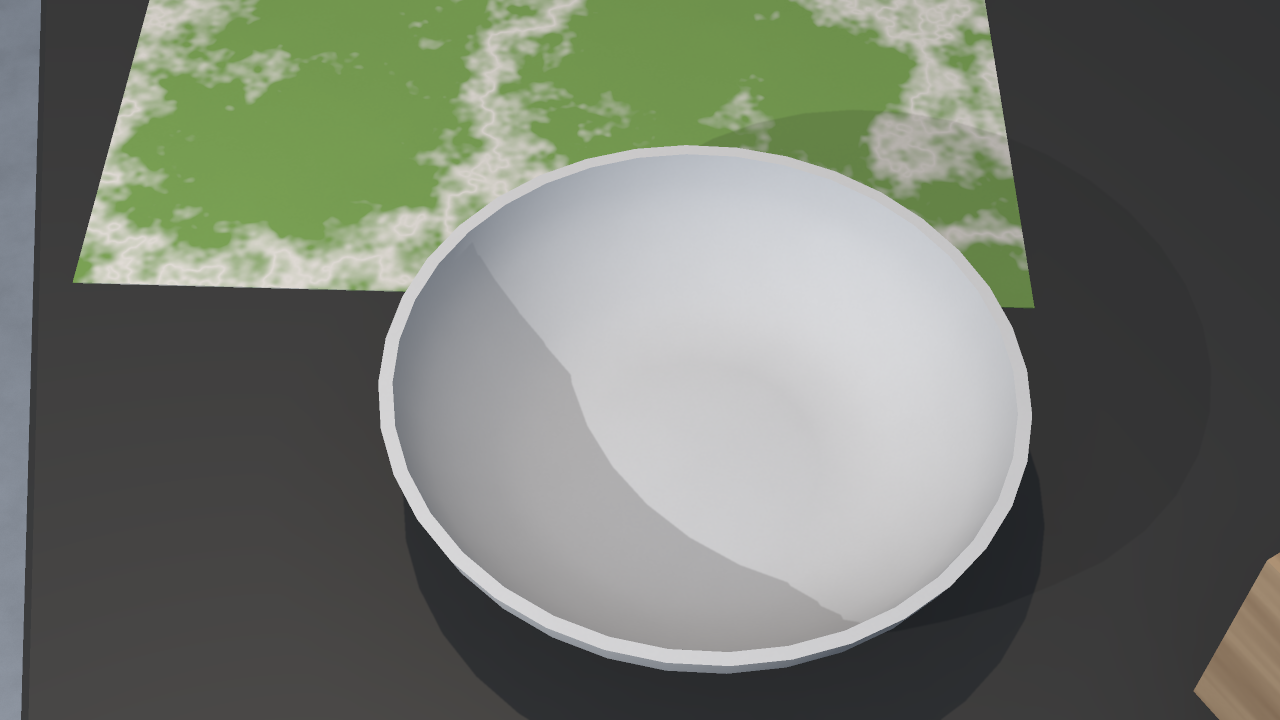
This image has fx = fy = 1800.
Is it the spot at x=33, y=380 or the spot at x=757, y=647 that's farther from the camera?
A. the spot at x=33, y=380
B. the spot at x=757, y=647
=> A
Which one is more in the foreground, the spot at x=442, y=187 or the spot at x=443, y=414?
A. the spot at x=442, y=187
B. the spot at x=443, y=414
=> B
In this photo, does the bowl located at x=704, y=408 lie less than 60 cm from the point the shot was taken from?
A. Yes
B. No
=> A
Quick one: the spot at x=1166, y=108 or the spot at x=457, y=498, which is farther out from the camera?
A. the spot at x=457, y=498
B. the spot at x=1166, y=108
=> B
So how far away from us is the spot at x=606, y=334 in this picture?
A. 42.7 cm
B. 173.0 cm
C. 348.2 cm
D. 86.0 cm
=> A
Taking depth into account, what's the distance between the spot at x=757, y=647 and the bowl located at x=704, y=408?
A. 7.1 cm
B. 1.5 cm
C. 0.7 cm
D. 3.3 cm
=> A
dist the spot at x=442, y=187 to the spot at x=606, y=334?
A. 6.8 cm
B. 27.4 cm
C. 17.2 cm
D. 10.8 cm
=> A
